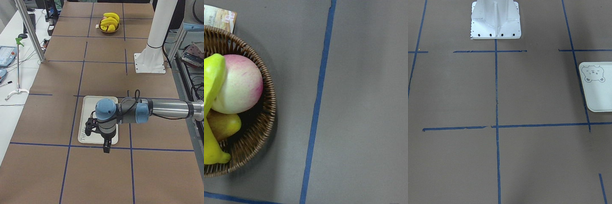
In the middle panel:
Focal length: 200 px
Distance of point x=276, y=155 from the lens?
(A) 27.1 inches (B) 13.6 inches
(B)
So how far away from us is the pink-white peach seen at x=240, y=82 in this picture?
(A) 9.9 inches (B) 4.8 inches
(A)
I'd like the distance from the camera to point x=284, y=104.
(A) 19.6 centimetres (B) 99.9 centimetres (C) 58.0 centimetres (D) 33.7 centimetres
(D)
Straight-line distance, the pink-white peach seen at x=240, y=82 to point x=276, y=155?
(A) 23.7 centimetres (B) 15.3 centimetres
(B)
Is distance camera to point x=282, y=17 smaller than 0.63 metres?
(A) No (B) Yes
(B)
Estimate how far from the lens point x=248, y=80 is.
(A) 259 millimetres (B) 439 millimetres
(A)
